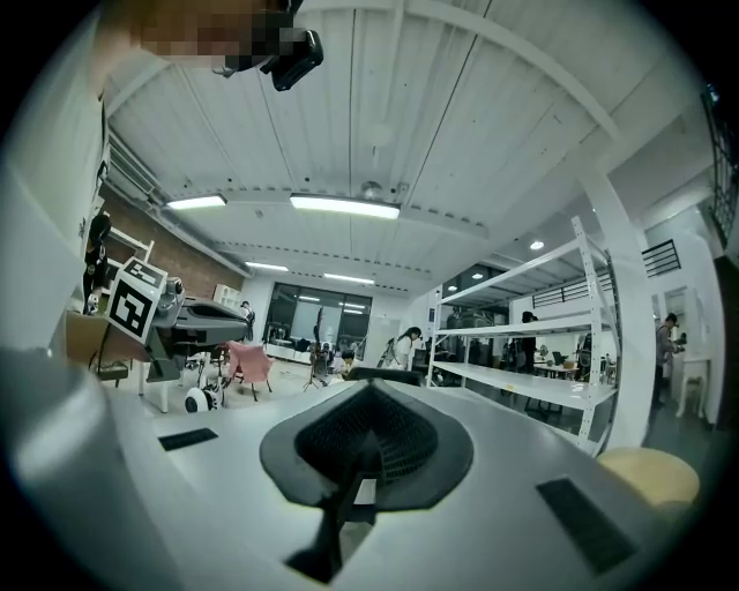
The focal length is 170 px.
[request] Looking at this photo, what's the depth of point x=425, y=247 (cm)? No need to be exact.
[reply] approximately 295 centimetres
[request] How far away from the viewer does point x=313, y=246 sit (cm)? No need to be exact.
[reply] approximately 351 centimetres
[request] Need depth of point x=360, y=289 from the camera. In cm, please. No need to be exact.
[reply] approximately 539 centimetres
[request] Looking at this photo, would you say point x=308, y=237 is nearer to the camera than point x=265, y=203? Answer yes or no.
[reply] no
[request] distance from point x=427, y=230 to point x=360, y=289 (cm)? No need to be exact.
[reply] approximately 325 centimetres
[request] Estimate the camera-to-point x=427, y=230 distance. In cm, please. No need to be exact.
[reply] approximately 246 centimetres
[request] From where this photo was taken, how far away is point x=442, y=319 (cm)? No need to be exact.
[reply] approximately 566 centimetres
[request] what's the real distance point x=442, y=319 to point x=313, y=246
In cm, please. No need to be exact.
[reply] approximately 460 centimetres
